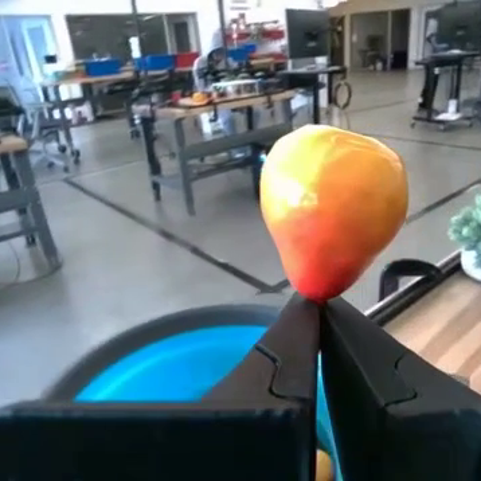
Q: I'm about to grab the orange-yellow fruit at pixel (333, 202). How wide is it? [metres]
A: roughly 0.033 metres
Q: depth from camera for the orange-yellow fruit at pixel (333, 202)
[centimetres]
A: roughly 8.8 centimetres
